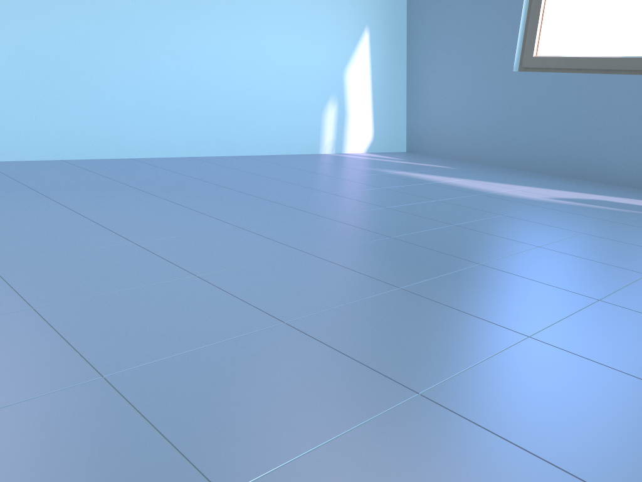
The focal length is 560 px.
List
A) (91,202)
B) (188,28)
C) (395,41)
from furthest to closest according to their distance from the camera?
(395,41) > (188,28) > (91,202)

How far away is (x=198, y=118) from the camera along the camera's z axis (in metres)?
3.59

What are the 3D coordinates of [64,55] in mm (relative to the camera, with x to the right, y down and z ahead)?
(-1380, -998, 2995)

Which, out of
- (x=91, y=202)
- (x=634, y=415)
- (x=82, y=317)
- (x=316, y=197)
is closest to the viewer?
(x=634, y=415)

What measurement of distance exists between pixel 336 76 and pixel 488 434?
3.78 metres

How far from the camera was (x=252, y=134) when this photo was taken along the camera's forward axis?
388 centimetres

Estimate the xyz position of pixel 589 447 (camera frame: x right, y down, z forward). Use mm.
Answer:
(395, 304, 819)

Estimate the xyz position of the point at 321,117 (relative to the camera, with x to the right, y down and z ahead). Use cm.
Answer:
(0, -94, 424)

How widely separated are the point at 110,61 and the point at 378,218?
1.94 m

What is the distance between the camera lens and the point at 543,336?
3.94ft

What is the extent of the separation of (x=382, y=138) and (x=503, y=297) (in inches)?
136

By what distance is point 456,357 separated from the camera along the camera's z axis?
3.53ft

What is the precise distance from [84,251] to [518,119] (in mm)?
3513

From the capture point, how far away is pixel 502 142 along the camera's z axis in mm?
4287

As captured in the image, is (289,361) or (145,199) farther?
(145,199)

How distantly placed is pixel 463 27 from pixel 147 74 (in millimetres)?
2522

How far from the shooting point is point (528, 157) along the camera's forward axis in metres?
4.15

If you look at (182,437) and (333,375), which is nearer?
(182,437)

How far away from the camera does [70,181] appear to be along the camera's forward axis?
252 centimetres

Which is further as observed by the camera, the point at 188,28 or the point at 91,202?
the point at 188,28

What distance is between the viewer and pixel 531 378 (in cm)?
101

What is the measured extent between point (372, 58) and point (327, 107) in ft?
2.17

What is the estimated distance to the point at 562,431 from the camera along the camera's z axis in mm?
854
